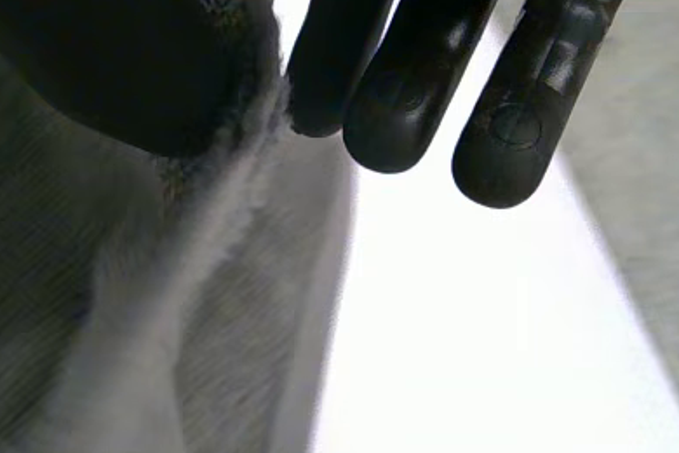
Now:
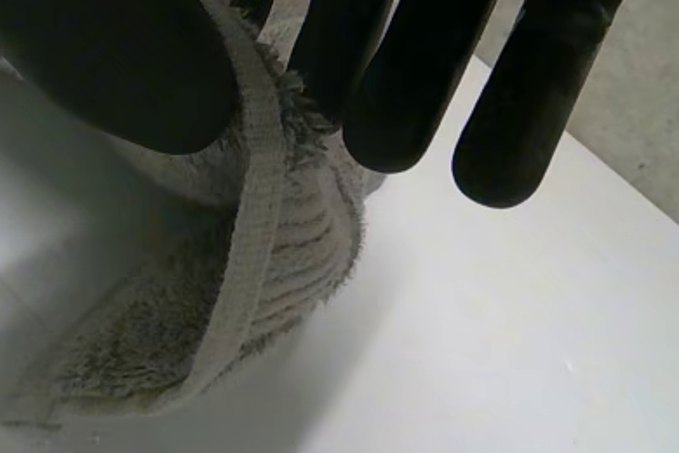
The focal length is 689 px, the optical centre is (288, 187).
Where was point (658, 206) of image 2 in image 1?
[632, 300]
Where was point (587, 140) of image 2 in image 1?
[596, 213]
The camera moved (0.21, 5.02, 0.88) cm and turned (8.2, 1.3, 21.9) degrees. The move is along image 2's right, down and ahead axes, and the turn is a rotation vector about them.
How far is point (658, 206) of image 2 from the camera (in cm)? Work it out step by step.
Same point in image 1: (632, 300)
Lens distortion: small
Corrected for the turn = (632, 300) rotated by (-8.2, -1.3, -21.9) degrees = (656, 263)
Parallax in y = 263 − 206 = 57 px
Pixels from centre = 263 − 187 = 76 px
Depth = (focal length × move down − pixels from centre × move ahead) ÷ parallax = (689 × 5.02 − 76 × 0.88) ÷ 57 = (3458.78 − 66.88) ÷ 57 = 3391.9 ÷ 57 = 59.5 cm
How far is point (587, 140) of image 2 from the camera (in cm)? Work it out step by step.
Same point in image 1: (596, 213)
Lens distortion: small
Corrected for the turn = (596, 213) rotated by (-8.2, -1.3, -21.9) degrees = (585, 196)
Parallax in y = 196 − 140 = 56 px
Pixels from centre = 196 − 187 = 9 px
Depth = (focal length × move down − pixels from centre × move ahead) ÷ parallax = (689 × 5.02 − 9 × 0.88) ÷ 56 = (3458.78 − 7.92) ÷ 56 = 3450.86 ÷ 56 = 61.6 cm
